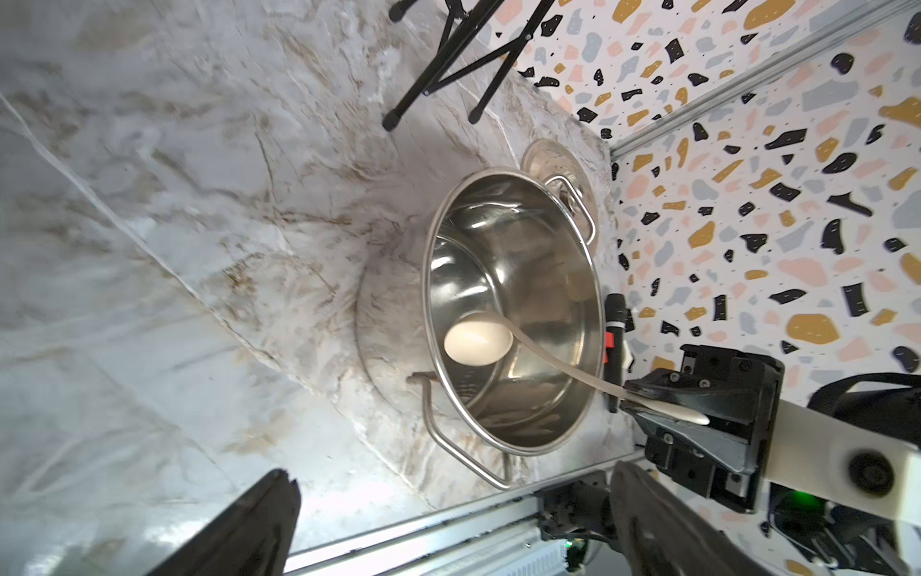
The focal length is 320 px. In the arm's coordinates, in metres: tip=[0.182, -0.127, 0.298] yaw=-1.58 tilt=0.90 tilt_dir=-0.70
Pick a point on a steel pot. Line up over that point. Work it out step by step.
Steel pot: pixel (497, 255)
Where the gripper would land: (274, 400)
Gap right in the image ≈ 0.276 m
Gap up in the image ≈ 0.182 m
Image right, in the arm's axes = (cos(yaw), sin(yaw)) = (cos(-1.58), sin(-1.58)) = (-0.009, -1.000)
Image up, in the arm's axes = (-sin(yaw), cos(yaw)) = (1.000, -0.009)
Move = gap right × image right + gap up × image up = 0.276 × (-0.009, -1.000) + 0.182 × (1.000, -0.009) = (0.180, -0.278) m
New position = tip + move = (0.182, -0.127) + (0.180, -0.278) = (0.362, -0.405) m
Length of the move = √(0.180² + (-0.278)²) = 0.331 m
Lined up to begin with (within 0.02 m)? 0.331 ≥ 0.02, so no
